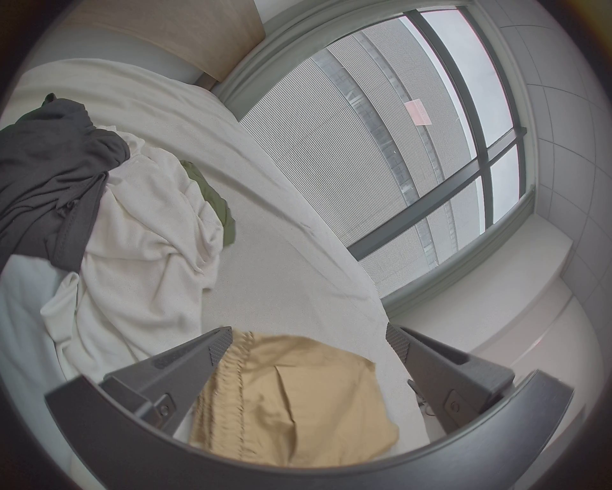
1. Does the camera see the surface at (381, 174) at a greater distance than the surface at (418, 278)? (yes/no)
No.
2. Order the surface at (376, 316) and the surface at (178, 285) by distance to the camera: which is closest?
The surface at (178, 285).
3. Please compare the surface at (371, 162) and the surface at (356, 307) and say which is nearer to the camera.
The surface at (356, 307).
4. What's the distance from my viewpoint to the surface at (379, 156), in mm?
1049 mm.
